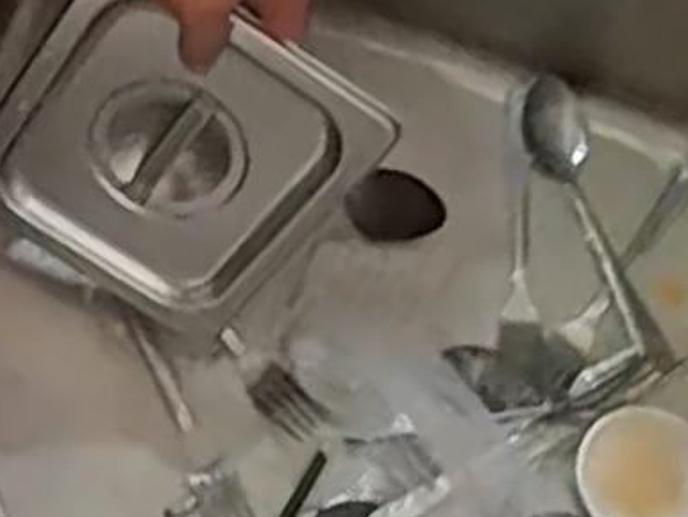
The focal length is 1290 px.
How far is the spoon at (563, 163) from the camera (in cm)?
72.1
